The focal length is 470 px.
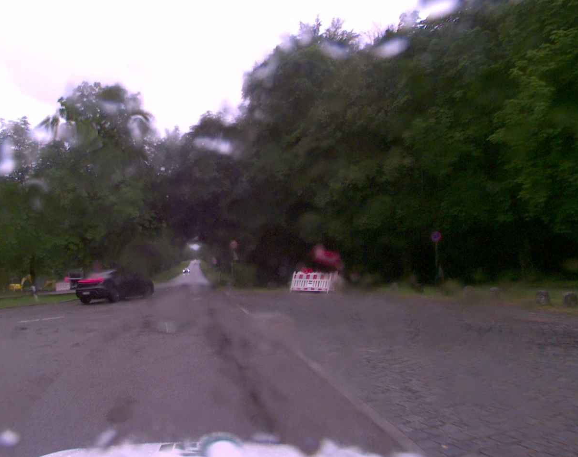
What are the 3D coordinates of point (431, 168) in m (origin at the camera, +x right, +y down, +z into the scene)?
(8.34, -3.58, 31.71)

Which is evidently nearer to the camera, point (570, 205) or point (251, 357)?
point (251, 357)

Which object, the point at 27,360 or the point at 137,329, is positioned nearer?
the point at 27,360

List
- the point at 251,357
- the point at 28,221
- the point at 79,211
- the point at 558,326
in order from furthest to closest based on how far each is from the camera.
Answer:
the point at 79,211, the point at 28,221, the point at 558,326, the point at 251,357

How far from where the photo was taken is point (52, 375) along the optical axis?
6207 mm

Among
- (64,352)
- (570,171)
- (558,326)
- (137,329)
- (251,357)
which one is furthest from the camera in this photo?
(570,171)

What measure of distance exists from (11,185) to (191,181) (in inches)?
531

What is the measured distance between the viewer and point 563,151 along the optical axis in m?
23.1

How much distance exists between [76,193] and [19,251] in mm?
6668

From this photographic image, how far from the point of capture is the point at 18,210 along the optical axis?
31.2 metres

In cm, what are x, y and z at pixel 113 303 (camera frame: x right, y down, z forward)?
(-814, 336, 2013)

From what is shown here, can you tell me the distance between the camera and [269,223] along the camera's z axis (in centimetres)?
3517

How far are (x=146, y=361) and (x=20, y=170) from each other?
31.7 m

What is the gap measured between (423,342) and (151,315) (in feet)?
26.5

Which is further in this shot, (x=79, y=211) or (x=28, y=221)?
(x=79, y=211)

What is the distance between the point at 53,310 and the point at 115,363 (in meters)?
12.5

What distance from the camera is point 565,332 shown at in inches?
435

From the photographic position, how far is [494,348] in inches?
345

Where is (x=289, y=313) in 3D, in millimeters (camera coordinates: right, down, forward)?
(-88, 2602, 14619)

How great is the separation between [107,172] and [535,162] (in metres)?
26.4

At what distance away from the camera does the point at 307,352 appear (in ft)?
25.3

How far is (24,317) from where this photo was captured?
48.7 feet

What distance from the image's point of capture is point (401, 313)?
14244mm
